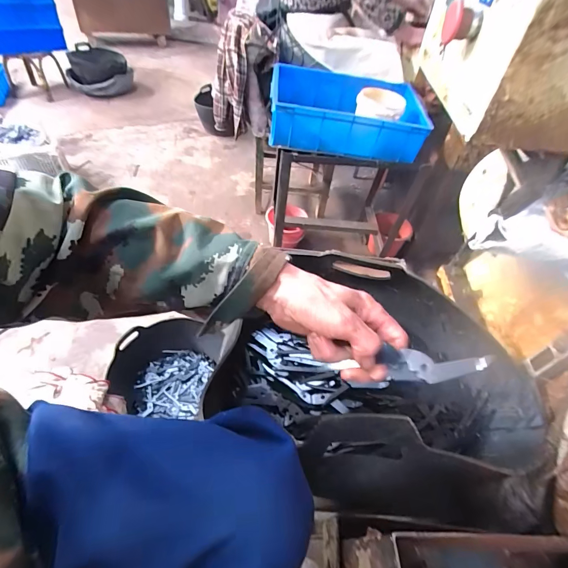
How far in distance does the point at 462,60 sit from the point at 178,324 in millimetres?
1064

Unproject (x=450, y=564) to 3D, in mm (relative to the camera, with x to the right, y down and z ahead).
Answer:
(200, 337, 406)

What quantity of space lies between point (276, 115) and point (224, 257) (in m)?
0.94

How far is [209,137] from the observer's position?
2565 millimetres

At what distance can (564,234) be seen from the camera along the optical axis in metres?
0.42

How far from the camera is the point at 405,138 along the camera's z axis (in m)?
1.13

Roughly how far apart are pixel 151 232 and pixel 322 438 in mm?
268

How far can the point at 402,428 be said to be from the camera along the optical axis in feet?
1.22

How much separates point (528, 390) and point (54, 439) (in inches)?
22.22

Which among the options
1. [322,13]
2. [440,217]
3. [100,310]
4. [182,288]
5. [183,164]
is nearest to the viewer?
[182,288]

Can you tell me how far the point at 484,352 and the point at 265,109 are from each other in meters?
1.33

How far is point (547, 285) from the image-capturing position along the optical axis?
0.50m

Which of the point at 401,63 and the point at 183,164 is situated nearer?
the point at 401,63

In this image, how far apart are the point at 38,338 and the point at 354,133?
144.8cm

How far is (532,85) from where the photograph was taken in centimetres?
31.3

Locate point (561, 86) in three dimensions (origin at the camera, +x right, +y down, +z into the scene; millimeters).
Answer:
(254, -181, 309)

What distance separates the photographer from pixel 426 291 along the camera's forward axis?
0.53 m

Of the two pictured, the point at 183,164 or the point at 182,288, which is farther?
the point at 183,164

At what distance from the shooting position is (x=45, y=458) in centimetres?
26.5

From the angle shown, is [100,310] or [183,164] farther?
[183,164]

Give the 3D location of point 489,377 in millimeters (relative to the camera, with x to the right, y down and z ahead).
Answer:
(307, 139, 505)

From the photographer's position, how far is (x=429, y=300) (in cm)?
53.5

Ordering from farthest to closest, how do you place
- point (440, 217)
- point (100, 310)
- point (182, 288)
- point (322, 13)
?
point (440, 217) → point (322, 13) → point (100, 310) → point (182, 288)
